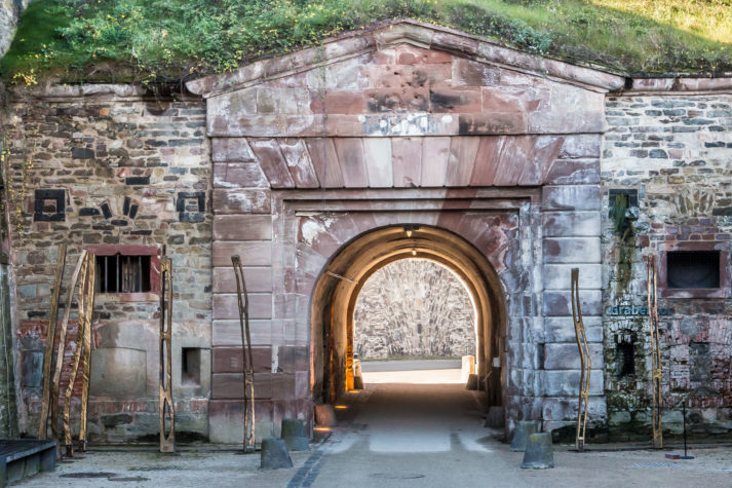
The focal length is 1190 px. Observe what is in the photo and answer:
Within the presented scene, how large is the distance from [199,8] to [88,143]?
128 inches

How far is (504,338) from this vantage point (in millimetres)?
17252

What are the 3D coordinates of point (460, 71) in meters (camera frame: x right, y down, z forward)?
(1.26, -2.30, 15.76)

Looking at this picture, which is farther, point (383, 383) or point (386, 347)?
point (386, 347)

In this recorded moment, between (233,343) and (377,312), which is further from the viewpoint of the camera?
(377,312)

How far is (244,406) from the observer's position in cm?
1540

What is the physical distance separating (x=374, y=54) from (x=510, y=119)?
2015 millimetres

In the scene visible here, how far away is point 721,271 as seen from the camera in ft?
51.4

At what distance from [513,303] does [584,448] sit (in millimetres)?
2229

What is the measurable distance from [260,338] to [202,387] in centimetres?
100

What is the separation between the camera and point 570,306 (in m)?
15.7

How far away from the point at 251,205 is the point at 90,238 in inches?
85.8

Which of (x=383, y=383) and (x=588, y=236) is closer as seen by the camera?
(x=588, y=236)

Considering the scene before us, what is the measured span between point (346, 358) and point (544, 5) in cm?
1035

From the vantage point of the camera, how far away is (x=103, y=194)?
52.6 feet

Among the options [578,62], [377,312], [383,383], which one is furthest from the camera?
[377,312]

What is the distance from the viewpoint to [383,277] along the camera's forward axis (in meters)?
37.9

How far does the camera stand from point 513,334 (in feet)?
53.0

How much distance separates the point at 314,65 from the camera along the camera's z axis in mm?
15738

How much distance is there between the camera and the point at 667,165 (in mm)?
15727

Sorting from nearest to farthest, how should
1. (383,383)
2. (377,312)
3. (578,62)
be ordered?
(578,62) < (383,383) < (377,312)

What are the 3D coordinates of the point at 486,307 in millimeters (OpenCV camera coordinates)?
(2421, 1283, 23881)

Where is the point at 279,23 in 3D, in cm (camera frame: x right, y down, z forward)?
(-123, -314, 1687)
